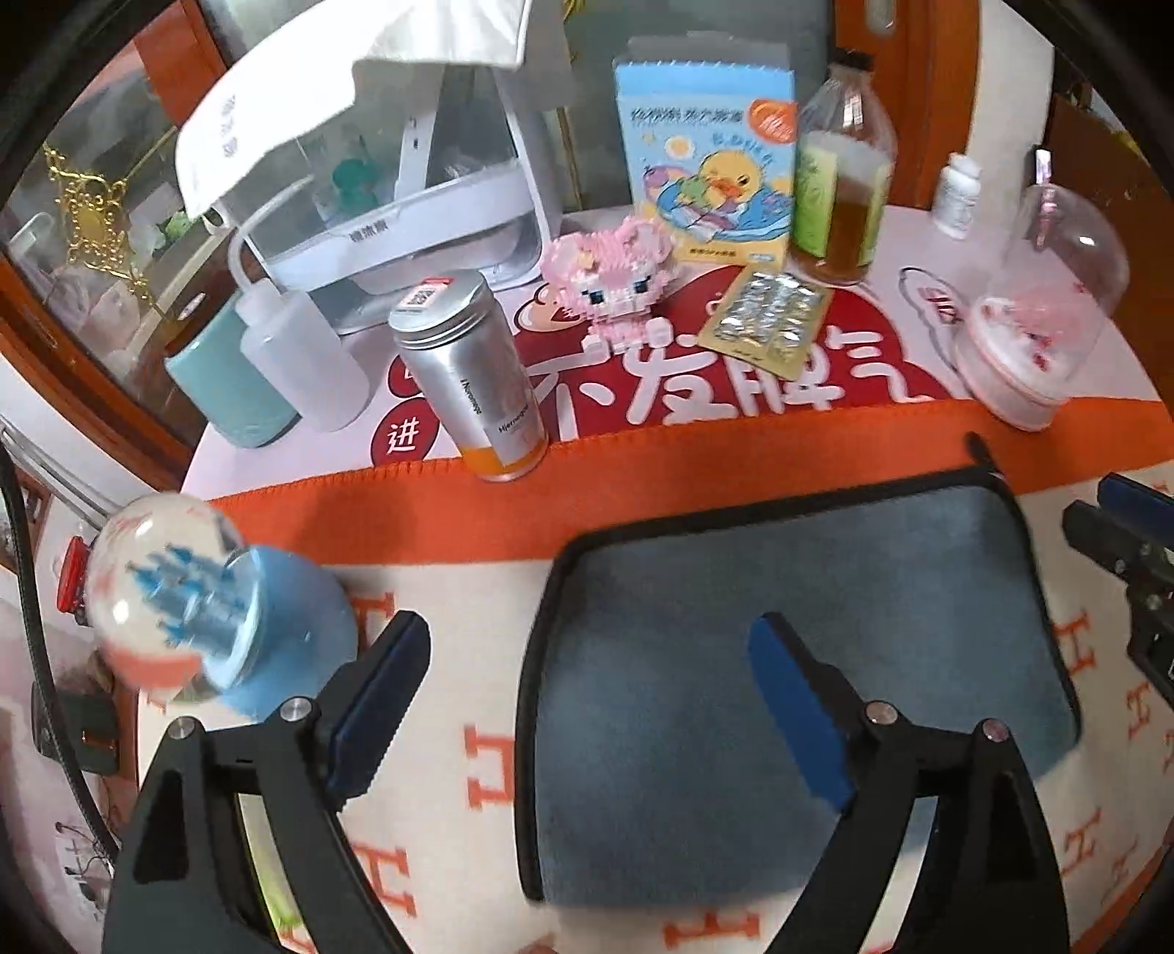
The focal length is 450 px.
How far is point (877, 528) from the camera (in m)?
0.20
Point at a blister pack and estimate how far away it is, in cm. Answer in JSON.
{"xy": [767, 320], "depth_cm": 28.3}
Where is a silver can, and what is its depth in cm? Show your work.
Location: (470, 382)
Edge pixels: (428, 403), (517, 354)
Span in pixels = sqrt((517 - 428)**2 + (403 - 354)**2) = 102 px
Real span ~ 4.9 cm
Distance = focal length * real span / span in pixels = 450 * 4.9 / 102 = 21.6 cm
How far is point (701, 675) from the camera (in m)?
0.19
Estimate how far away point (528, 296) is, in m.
0.35
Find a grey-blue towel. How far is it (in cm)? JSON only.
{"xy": [673, 685], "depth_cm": 18.6}
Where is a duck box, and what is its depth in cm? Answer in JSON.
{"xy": [709, 162], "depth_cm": 24.9}
